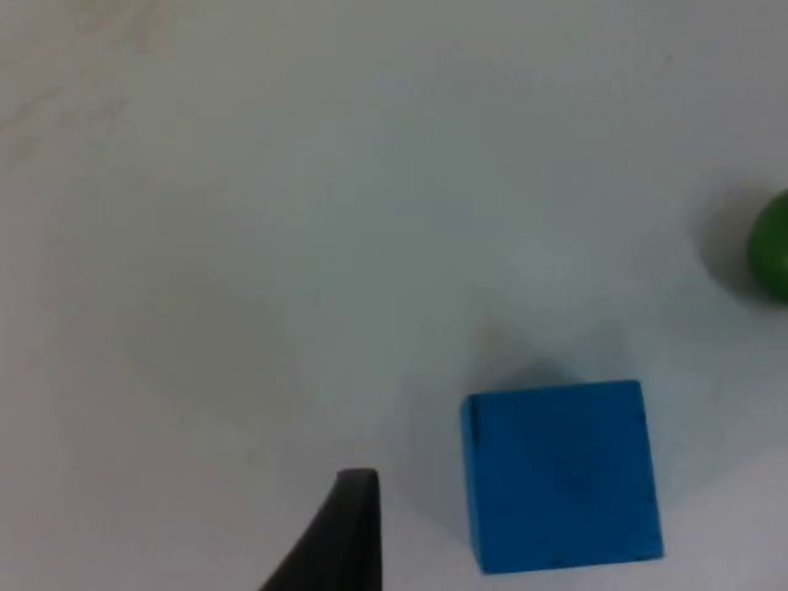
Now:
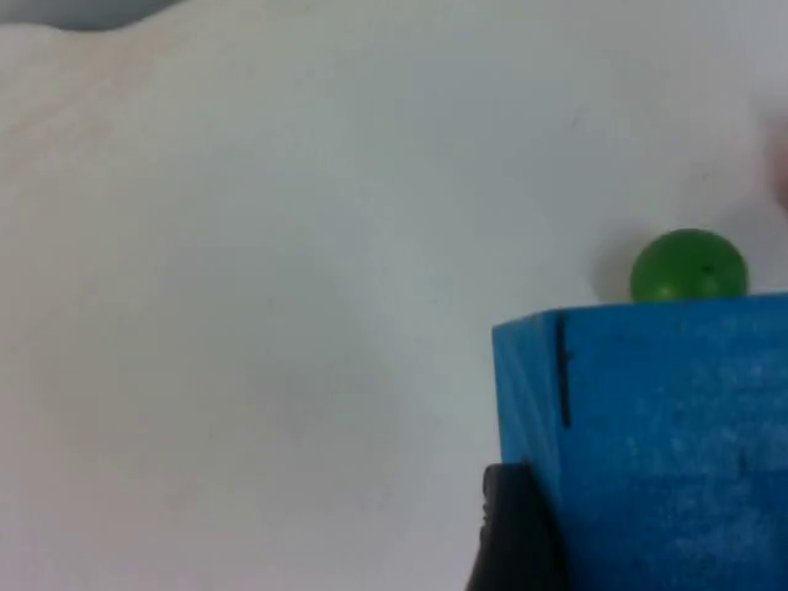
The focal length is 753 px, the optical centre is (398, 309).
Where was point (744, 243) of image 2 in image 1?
out of view
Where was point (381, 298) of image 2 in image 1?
[433, 272]
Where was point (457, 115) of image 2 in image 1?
[516, 32]
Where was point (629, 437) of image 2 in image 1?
moved
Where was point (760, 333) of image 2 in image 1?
moved
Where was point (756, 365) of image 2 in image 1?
moved
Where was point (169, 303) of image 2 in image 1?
[178, 293]
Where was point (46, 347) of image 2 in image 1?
[38, 355]
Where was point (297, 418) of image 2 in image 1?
[341, 425]
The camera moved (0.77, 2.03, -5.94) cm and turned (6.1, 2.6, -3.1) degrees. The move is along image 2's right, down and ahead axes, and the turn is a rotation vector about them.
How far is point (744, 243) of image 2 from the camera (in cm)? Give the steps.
Same point in image 1: out of view, so can't triangulate
Depth by eye ~ 33.8 cm
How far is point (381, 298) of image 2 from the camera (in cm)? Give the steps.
Same point in image 1: (433, 272)
Lens distortion: small
Corrected for the turn = (433, 272) rotated by (-6.1, -2.6, 3.1) degrees = (399, 353)
Disparity in y = 353 - 298 = 55 px
Pixels from centre = 353 - 309 = 44 px
Depth = (focal length * move down - pixels from centre * move ahead) / disparity = (753 * 2.03 - 44 * (-5.94)) / 55 = (1528.59 - (-261.36)) / 55 = 1789.95 / 55 = 32.5 cm
